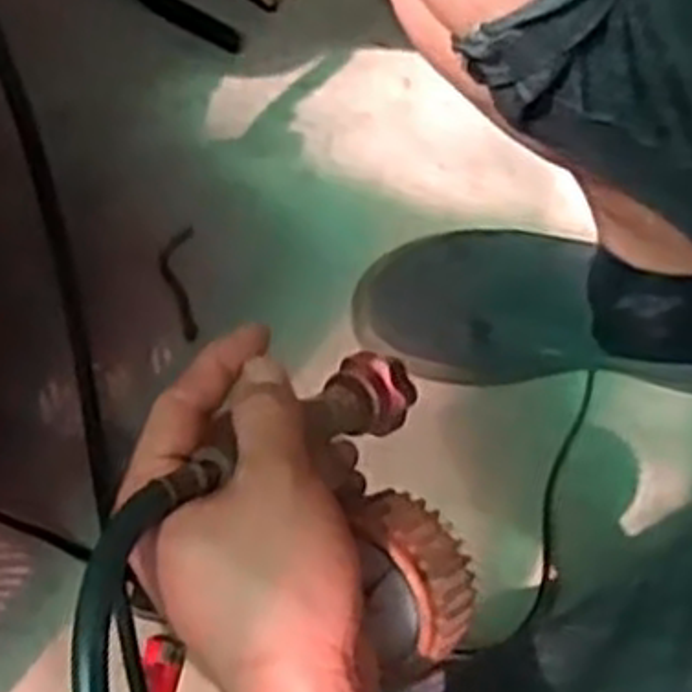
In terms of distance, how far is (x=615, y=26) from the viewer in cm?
44.1

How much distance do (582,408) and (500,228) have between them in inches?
5.36

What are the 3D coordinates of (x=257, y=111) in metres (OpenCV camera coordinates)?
(-0.063, -0.164, 0.898)

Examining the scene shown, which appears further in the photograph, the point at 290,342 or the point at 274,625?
the point at 290,342

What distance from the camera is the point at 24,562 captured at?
2.502 feet

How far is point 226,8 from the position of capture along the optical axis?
0.92 metres

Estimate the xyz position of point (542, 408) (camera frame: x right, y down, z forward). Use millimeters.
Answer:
(129, 42, 825)

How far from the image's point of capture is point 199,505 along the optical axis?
0.38m

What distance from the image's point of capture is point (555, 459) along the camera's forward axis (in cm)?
82.0

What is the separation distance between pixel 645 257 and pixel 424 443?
0.20 meters

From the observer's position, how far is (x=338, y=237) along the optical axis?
2.833 feet

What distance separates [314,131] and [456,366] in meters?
0.21

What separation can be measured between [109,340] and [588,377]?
315 millimetres

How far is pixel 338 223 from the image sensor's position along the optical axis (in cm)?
86.8

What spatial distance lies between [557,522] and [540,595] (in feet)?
0.18

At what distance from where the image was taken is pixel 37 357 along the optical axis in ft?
2.67

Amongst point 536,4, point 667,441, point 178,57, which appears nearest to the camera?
point 536,4

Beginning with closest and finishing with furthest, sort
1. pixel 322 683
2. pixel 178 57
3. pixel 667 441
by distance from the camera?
pixel 322 683 < pixel 667 441 < pixel 178 57

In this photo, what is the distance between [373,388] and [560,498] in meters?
0.37

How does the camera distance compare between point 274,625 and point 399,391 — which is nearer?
point 274,625

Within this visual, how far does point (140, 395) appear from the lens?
2.642ft

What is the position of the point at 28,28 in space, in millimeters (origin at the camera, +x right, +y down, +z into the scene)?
(-219, -216, 872)

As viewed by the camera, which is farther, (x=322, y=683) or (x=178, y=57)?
(x=178, y=57)
